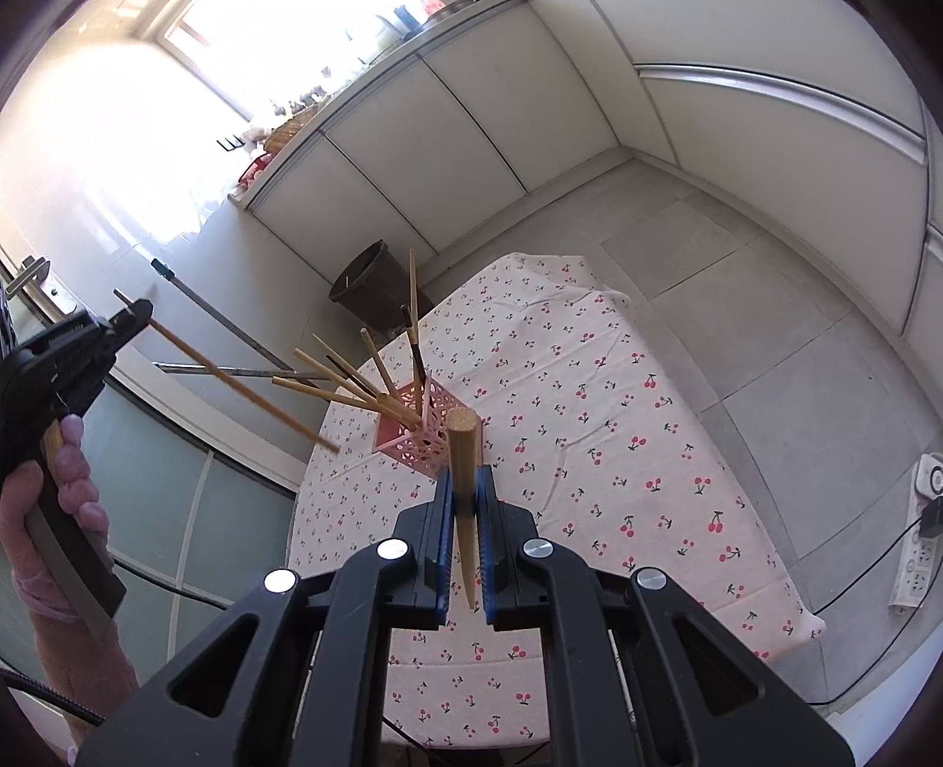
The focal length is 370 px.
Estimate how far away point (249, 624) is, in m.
0.047
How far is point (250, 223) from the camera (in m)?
1.031
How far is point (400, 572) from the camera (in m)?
0.070
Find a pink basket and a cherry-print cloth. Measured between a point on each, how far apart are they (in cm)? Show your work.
Pink basket: pixel (424, 448), depth ≈ 36.7 cm
Cherry-print cloth: pixel (594, 443), depth ≈ 33.0 cm
Gap across the image ≈ 16.5 cm
Depth gap = 36.7 - 33.0 = 3.7 cm
Total distance = sqrt(gap across the image^2 + depth gap^2) = sqrt(16.5^2 + 3.7^2) = 16.9 cm
